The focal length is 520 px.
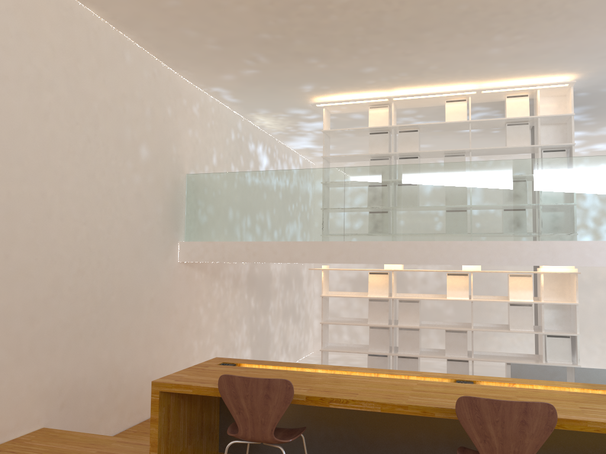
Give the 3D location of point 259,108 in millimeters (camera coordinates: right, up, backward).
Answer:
(-583, 1589, -7029)

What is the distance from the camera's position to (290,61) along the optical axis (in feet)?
17.7

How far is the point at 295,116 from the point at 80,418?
4.74 meters

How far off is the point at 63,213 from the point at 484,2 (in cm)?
376

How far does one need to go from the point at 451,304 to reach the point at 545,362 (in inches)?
167

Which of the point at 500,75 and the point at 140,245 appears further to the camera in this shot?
the point at 500,75

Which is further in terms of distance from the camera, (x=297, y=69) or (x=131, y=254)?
(x=297, y=69)

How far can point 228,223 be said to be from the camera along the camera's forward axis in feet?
18.8

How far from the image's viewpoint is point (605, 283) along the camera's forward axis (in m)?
9.24

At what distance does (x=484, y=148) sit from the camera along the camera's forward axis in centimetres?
598

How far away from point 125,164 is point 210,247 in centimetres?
129

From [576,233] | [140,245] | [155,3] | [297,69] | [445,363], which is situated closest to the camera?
[155,3]

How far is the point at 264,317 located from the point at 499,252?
4329mm

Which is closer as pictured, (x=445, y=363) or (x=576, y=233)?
(x=576, y=233)

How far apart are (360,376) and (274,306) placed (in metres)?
5.72

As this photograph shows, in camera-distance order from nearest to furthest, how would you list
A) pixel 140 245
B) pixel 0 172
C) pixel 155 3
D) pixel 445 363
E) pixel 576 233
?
pixel 0 172
pixel 155 3
pixel 576 233
pixel 140 245
pixel 445 363

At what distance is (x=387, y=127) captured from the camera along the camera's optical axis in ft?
20.8

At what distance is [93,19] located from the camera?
4.47 m

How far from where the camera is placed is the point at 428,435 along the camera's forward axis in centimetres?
305

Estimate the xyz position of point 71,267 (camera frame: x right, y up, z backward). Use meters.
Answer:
(-1.85, -0.32, -4.20)

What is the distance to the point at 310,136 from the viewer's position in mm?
8584

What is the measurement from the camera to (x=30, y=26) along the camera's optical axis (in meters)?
3.83

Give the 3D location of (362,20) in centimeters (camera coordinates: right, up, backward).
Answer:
(52, 180, -457)
